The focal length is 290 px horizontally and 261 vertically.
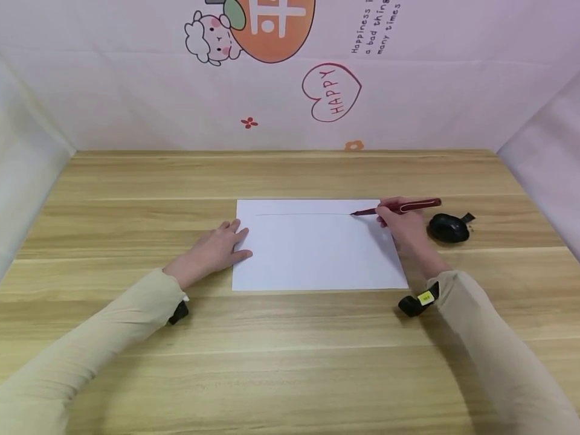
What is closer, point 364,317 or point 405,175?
point 364,317

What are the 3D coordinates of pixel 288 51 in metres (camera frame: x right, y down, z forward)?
(-0.002, -0.298, 0.464)

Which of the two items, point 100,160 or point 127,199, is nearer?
point 127,199

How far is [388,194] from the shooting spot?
622mm

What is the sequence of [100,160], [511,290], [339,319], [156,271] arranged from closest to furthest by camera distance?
[156,271]
[339,319]
[511,290]
[100,160]

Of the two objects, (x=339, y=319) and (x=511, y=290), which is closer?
(x=339, y=319)

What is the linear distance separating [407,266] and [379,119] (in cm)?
34.9

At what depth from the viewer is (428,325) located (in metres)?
0.458

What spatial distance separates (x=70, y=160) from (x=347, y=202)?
2.006 ft

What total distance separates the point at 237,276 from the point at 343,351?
20.8 centimetres

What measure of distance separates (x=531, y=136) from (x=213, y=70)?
71.1 cm

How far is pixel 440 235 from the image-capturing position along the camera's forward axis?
55.6 cm

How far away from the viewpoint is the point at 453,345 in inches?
17.43

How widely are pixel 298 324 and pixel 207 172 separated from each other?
1.281 feet

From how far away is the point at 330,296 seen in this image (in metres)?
0.468

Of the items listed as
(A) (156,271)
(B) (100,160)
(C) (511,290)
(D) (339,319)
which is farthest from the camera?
(B) (100,160)

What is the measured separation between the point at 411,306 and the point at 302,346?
0.172m

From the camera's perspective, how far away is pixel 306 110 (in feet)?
1.897

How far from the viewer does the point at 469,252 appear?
54.6 cm

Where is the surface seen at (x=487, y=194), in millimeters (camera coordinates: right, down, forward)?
(427, -57, 650)

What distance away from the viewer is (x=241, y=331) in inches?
16.67

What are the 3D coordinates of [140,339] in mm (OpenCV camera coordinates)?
(-179, 163, 335)

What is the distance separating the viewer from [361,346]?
1.413ft
